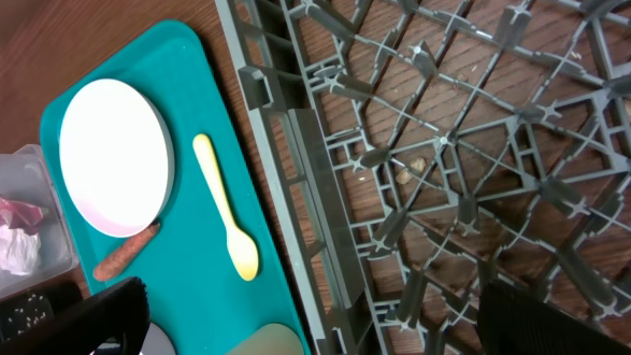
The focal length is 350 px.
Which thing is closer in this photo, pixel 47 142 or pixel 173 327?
pixel 173 327

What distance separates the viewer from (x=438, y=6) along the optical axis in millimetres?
267

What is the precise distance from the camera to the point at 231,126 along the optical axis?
0.34 metres

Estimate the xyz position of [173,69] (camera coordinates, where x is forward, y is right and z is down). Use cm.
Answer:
(37.5, -15.5, -11.8)

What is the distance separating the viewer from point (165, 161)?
0.37 metres

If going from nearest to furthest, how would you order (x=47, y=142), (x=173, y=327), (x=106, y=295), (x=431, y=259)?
1. (x=106, y=295)
2. (x=431, y=259)
3. (x=173, y=327)
4. (x=47, y=142)

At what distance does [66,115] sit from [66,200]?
0.12 meters

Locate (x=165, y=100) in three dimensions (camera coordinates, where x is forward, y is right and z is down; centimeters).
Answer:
(38.6, -16.9, -8.6)

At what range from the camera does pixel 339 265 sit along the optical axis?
26.7 cm

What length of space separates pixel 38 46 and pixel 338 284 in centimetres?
51.4

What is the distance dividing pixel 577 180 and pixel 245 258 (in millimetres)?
289

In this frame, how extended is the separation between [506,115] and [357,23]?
0.14 meters

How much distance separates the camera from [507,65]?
25.5 centimetres

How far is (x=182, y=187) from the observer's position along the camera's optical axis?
1.285ft

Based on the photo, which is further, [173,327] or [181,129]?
[173,327]

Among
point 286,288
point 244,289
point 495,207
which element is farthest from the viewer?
point 244,289

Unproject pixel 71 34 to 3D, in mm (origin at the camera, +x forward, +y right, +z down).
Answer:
(435, -313, -183)

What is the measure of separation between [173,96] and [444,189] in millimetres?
296

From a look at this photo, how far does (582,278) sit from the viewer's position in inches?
8.20

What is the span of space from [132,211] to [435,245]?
0.35m

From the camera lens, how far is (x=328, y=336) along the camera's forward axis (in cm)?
23.9

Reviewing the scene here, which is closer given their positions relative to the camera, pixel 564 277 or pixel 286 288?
pixel 564 277

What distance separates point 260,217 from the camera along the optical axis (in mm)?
342
